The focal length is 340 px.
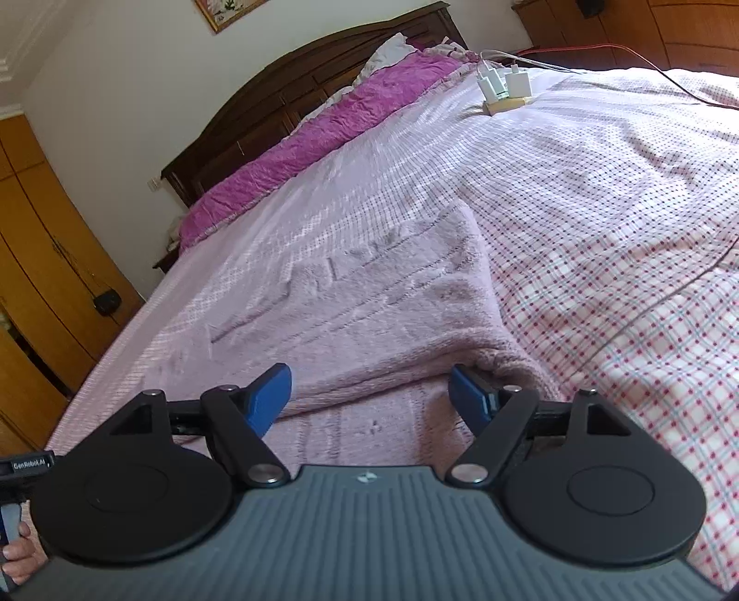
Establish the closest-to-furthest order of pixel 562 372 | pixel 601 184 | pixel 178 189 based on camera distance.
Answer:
pixel 562 372
pixel 601 184
pixel 178 189

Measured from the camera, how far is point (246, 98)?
71.58 inches

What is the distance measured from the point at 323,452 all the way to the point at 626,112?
19.82 inches

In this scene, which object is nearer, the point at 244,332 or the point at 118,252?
the point at 244,332

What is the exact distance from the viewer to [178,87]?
5.739ft

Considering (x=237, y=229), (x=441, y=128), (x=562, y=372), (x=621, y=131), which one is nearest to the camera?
(x=562, y=372)

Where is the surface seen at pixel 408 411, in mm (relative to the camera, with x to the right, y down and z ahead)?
(20, 63, 172)

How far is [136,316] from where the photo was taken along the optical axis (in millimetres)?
958

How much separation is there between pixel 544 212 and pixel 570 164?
0.296ft

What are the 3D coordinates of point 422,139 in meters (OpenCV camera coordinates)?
(0.114, -0.332, 0.703)

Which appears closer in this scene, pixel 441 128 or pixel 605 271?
pixel 605 271

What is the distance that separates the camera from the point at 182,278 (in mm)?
1063

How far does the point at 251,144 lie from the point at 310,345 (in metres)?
2.03

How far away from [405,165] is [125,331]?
0.94 m

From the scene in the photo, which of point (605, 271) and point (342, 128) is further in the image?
point (342, 128)

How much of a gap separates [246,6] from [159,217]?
1.62 metres

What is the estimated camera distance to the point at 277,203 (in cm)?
107.5

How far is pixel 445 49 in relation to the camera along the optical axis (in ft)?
4.98

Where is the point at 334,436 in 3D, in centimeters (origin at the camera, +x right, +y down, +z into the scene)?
(-2.0, 8.2, 18.1)

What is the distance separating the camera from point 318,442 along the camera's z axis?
0.18 m

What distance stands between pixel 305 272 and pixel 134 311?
272.9 cm

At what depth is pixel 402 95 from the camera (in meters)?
1.44

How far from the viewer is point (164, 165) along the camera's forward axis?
78.82 inches
